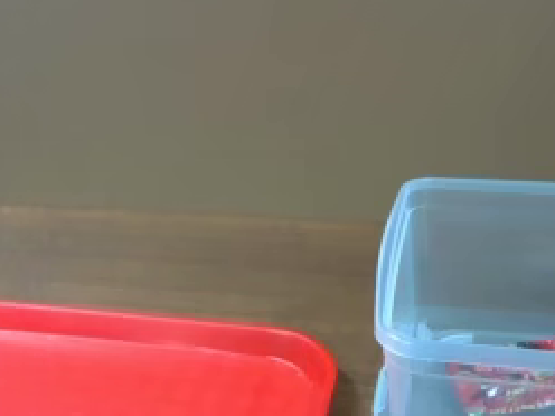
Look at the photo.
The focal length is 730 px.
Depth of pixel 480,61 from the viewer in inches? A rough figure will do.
~22 inches.
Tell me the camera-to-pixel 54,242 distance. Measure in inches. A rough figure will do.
~24 inches.
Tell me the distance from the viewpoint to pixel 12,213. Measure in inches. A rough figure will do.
~27 inches.
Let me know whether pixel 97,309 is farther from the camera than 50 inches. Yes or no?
No.
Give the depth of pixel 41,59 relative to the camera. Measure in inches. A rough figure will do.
~25 inches.
